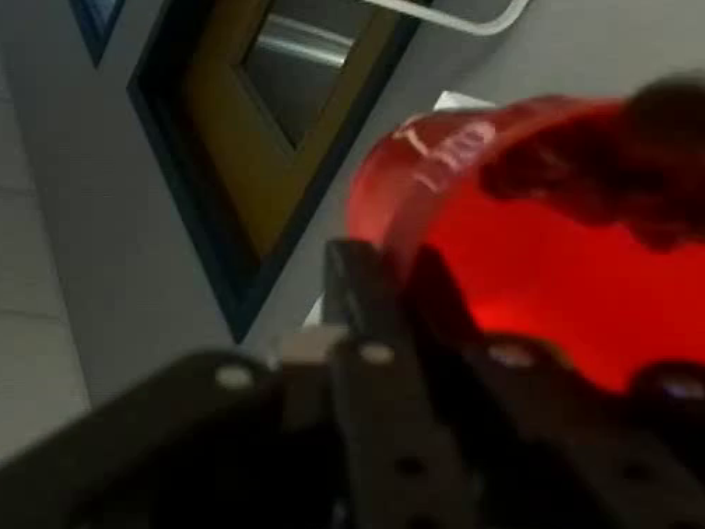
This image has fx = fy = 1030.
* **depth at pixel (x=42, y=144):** 2.83 m.
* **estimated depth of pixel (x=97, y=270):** 2.42 m.
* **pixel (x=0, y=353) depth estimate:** 2.05 m.
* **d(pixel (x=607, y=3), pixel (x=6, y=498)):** 1.30 m.
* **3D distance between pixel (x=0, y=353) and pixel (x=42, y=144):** 0.96 m.
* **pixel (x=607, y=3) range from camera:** 1.31 m.
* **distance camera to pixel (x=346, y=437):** 0.11 m.
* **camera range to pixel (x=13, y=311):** 2.17 m.
